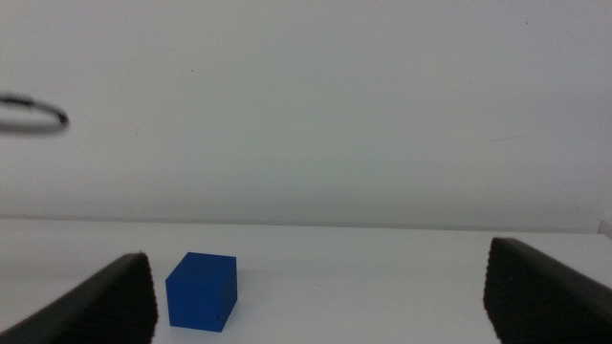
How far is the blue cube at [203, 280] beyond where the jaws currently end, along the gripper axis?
9.6 in.

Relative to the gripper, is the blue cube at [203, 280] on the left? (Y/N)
Y.

